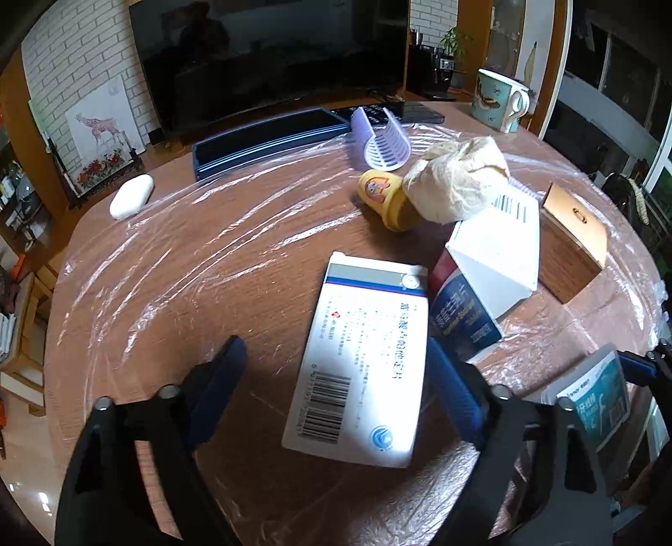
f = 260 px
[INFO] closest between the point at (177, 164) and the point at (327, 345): The point at (327, 345).
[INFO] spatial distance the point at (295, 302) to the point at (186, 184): 168 millimetres.
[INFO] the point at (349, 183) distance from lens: 187 millimetres.
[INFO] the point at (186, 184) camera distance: 201 millimetres.
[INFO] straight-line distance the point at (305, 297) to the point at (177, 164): 228 millimetres.
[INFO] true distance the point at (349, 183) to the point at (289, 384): 146 millimetres.
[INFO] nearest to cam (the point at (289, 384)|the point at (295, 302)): The point at (289, 384).
